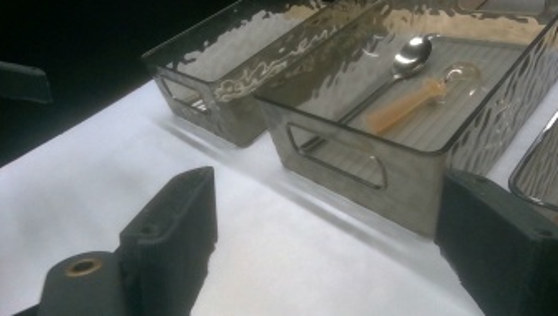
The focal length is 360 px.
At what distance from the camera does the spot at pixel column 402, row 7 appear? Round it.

roughly 0.37 meters

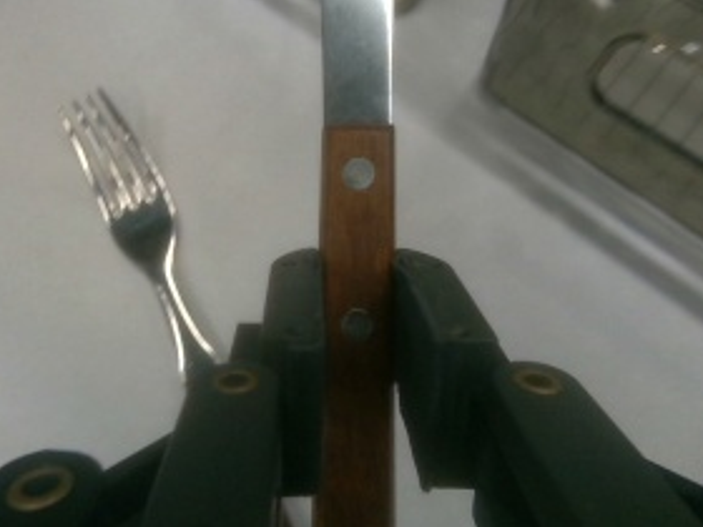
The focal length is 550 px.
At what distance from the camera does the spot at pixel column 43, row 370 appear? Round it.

roughly 0.18 meters

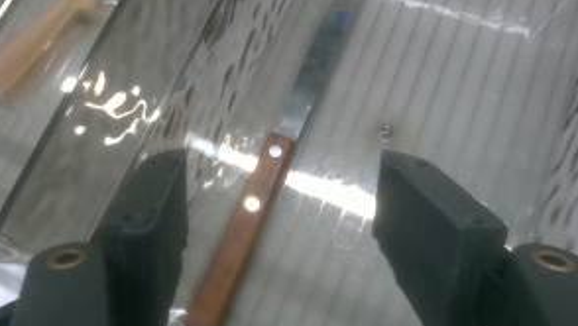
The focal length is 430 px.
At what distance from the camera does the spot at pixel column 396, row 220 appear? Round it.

roughly 0.10 meters

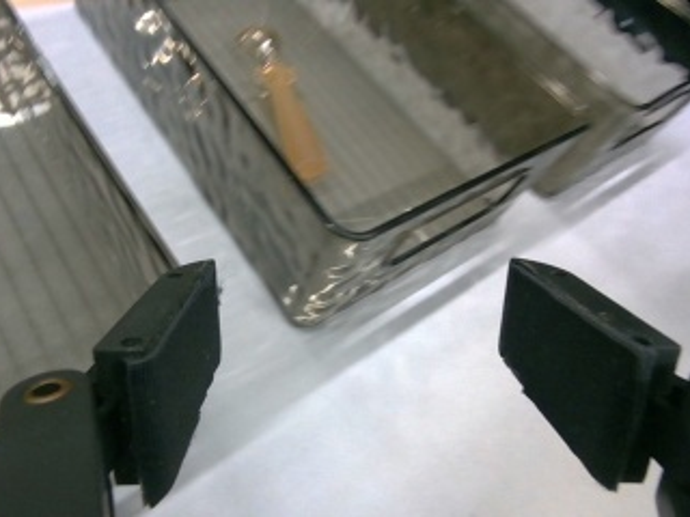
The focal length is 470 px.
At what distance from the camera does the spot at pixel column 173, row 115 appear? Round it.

roughly 0.22 meters

